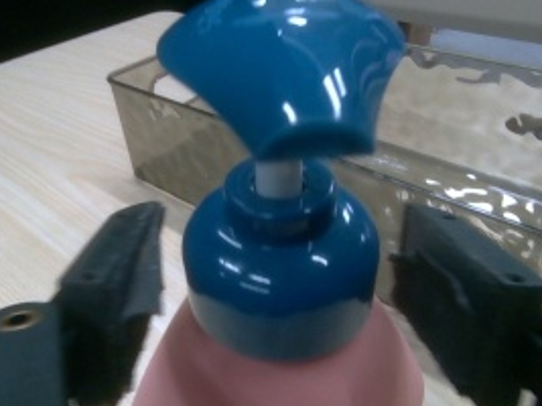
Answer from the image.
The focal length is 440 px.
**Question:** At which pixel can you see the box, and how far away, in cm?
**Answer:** 510,132, 29.7 centimeters

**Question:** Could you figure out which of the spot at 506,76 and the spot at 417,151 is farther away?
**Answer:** spot at 417,151

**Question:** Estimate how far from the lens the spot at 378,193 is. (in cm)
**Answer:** 19.0

